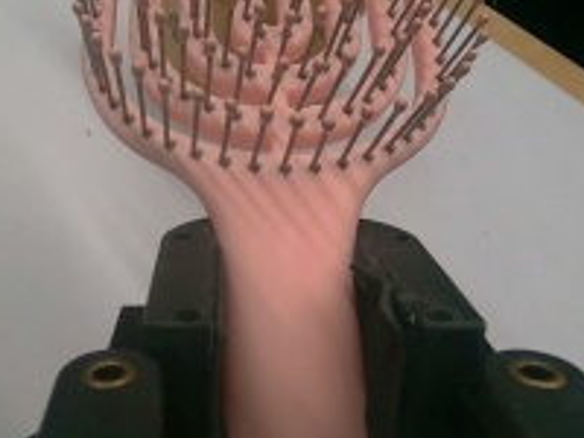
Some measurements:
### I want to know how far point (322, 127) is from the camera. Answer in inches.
Around 3.7in

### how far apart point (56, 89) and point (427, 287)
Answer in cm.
Around 22.4cm

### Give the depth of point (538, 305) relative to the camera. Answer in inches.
Around 10.1in

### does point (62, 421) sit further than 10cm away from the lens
No

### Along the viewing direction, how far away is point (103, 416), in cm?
Around 6.0cm

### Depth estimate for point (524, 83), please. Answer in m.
Around 0.396m

